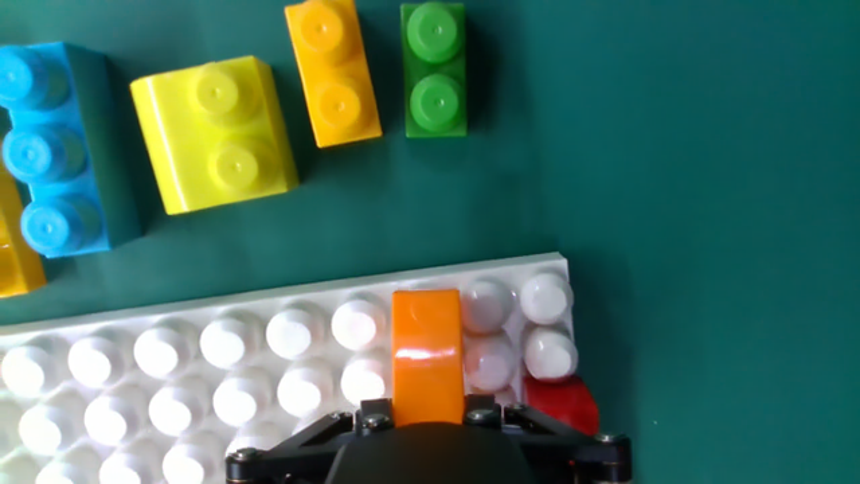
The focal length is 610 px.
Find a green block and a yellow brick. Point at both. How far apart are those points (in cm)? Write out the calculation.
Green block: pixel (444, 58), depth: about 28.4 cm
Yellow brick: pixel (341, 113), depth: about 26.5 cm
Gap in the image plane: about 5.4 cm
Depth gap = 28.4 - 26.5 = 1.9 cm
Total distance = sqrt(gap in the image plane^2 + depth gap^2) = sqrt(5.4^2 + 1.9^2) = 5.7 cm
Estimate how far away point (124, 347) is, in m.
0.306
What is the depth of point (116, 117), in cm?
31.1
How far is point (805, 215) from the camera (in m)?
0.348
